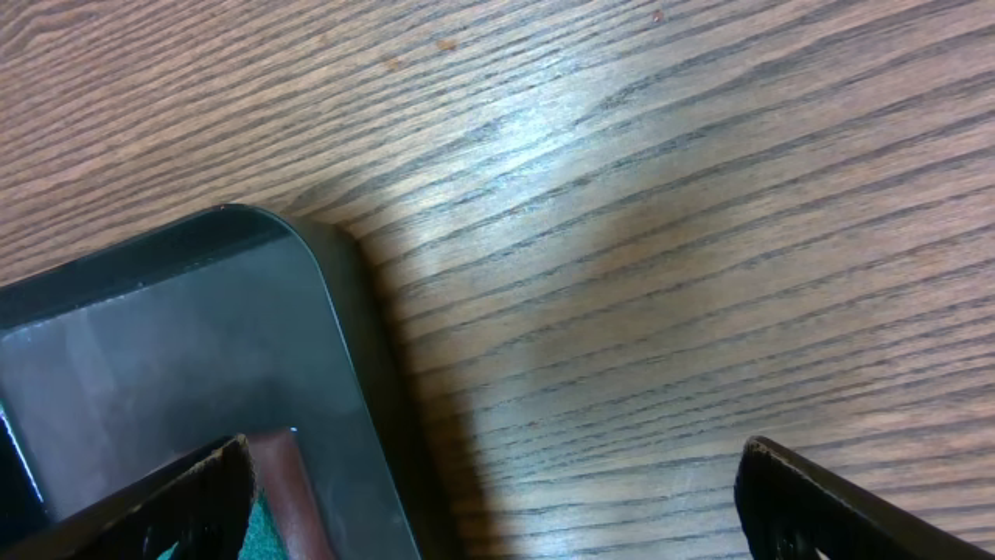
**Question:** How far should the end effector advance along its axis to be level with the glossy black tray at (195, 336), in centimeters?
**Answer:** 8.8

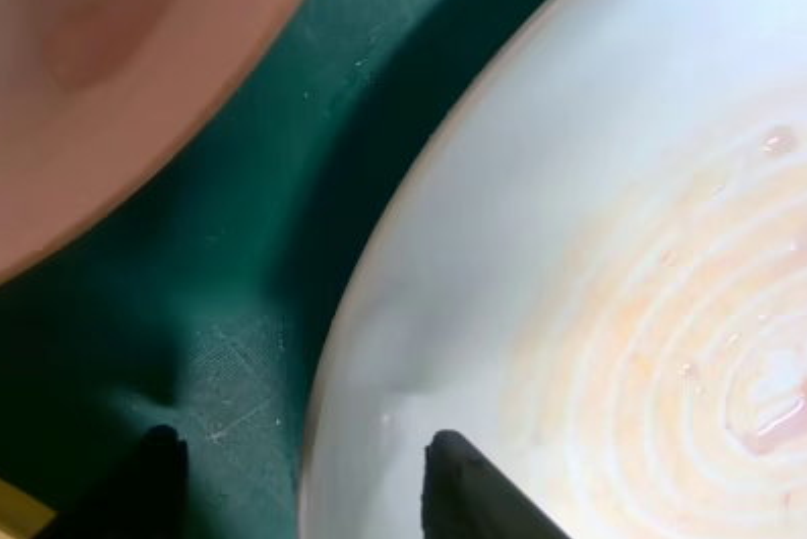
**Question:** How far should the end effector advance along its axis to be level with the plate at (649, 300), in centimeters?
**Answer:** 2.2

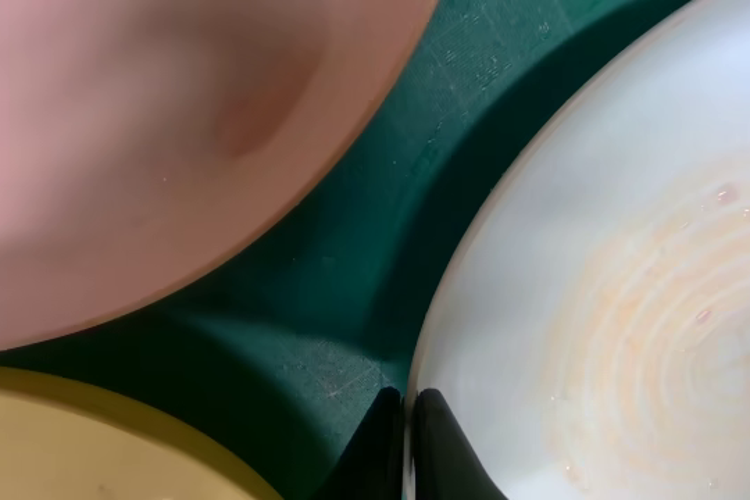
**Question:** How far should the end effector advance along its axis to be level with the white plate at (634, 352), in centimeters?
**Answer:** 1.9

